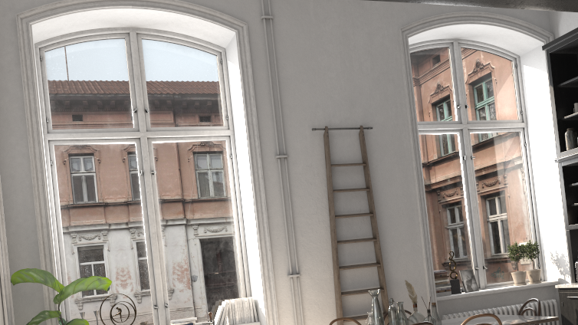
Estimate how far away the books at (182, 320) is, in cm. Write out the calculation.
Endpoints: (169, 321), (197, 319)
Physical size: about 26.4 cm
Apparent size = sqrt((197 - 169)^2 + (321 - 319)^2) = 28 px
Focal length: about 680 px
Distance = focal length * physical size / apparent size = 680 * 26.4 / 28 = 641.1 cm
